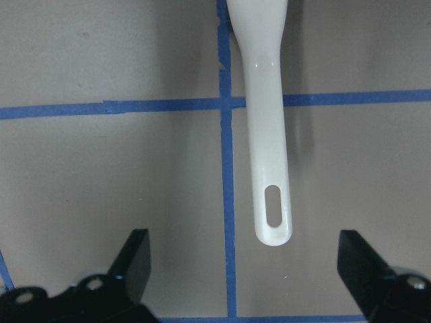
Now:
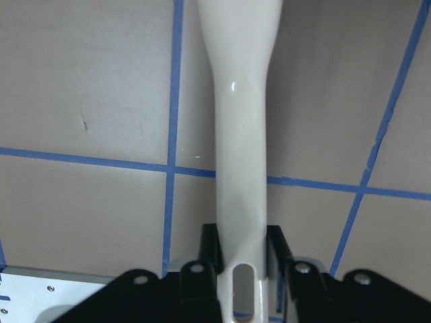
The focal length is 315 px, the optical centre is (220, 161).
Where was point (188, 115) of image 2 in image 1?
out of view
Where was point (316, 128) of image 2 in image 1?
[122, 12]
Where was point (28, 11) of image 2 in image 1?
out of view
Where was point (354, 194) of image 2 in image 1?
[219, 110]
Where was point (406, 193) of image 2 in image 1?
[295, 98]
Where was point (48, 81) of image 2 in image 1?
out of view
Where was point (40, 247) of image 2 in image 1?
out of view
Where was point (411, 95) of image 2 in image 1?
out of view
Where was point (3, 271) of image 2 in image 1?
out of view
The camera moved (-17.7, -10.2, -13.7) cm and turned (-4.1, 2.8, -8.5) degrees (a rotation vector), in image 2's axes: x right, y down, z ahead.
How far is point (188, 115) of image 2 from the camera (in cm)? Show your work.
Match in image 1: out of view, so can't triangulate
Depth by eye ≈ 35.9 cm
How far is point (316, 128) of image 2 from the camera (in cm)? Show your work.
Match in image 1: (122, 12)
Lens distortion: small
With the camera's turn undone = (122, 12) rotated by (4.1, -2.8, 8.5) degrees = (127, -34)
Parallax in x = 127 - 316 = -189 px
Pixels from centre = 127 - 220 = -93 px
Depth = (focal length × move right - pixels from centre × move ahead) / parallax = (315 × (-17.7) - (-93) × (-13.7)) / (-189) = (-5575.5 - 1274.1) / (-189) = -6849.6 / (-189) = 36.2 cm
